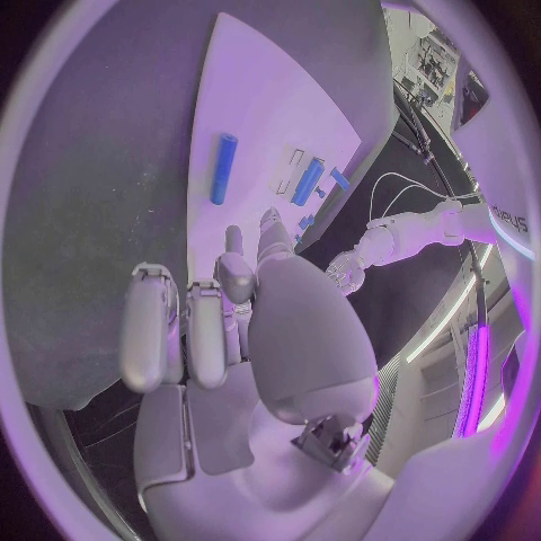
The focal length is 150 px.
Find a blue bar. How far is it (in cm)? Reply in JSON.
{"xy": [310, 177], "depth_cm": 19.1}
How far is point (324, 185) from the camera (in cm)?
30.5
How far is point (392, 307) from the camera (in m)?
0.737
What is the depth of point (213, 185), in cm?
11.8
